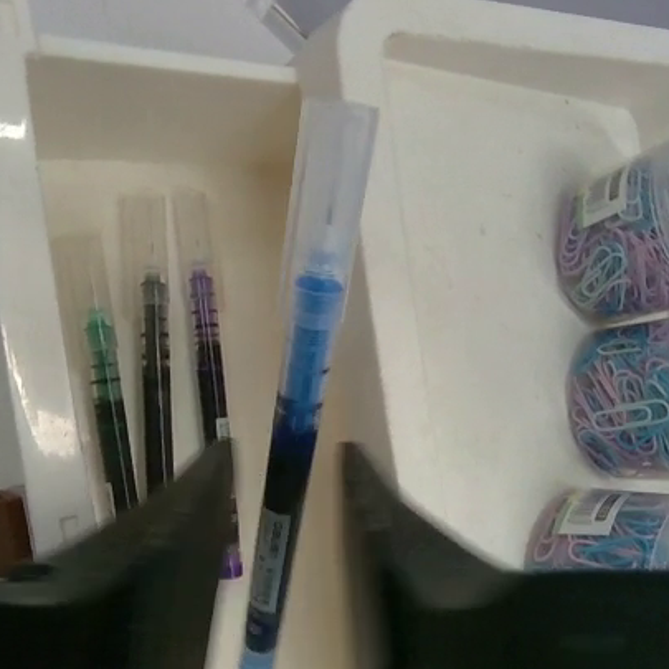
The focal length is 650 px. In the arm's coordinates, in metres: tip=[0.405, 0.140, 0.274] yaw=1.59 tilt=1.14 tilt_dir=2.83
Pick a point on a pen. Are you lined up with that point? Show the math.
Pen: at (189, 204)
Spot straight below the gripper: (38, 464)
Error right in the image ≈ 0.011 m
Error up in the image ≈ 0.094 m
Image right, in the arm's axes = (cos(yaw), sin(yaw)) = (cos(1.59), sin(1.59)) = (-0.019, 1.000)
Image up, in the arm's axes = (-sin(yaw), cos(yaw)) = (-1.000, -0.019)
Move = error right × image right + error up × image up = 0.011 × (-0.019, 1.000) + 0.094 × (-1.000, -0.019) = (-0.094, 0.009) m
New position = tip + move = (0.405, 0.140) + (-0.094, 0.009) = (0.311, 0.149) m
Distance to move = √((-0.094)² + 0.009²) = 0.094 m
Lined up (within 0.02 m)? 0.094 ≥ 0.02, so no
